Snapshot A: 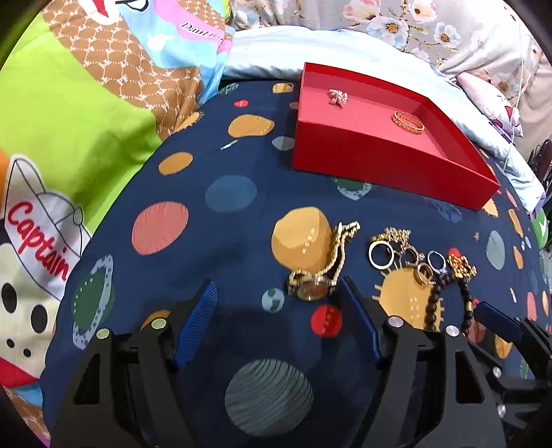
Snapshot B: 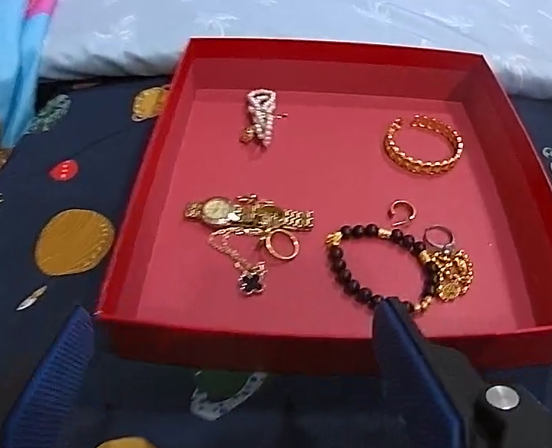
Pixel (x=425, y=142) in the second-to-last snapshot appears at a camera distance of 244 mm.
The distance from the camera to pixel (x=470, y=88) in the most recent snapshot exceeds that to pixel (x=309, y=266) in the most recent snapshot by 86 mm.
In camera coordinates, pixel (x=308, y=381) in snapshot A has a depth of 91 mm.
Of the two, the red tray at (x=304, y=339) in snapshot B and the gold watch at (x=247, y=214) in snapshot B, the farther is the gold watch.
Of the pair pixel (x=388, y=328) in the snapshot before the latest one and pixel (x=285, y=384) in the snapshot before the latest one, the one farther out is pixel (x=285, y=384) in the snapshot before the latest one.
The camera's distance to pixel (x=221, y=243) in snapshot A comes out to 136 mm.
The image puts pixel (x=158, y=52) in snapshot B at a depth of 354 mm.
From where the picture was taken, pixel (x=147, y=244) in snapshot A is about 131 mm away.
